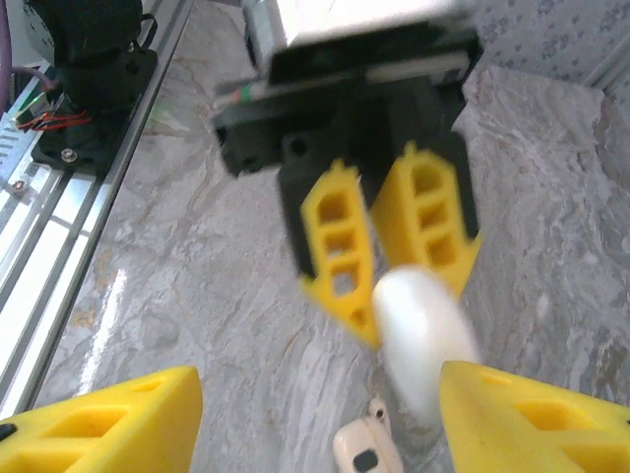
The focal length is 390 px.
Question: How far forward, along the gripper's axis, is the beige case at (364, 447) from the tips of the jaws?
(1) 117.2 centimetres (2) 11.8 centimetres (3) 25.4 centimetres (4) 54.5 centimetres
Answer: 2

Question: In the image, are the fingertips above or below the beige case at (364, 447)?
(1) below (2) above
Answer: 2

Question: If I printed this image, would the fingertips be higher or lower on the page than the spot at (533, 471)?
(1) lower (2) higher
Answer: 2

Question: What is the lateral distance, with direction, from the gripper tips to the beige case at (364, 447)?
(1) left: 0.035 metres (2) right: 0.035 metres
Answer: 2

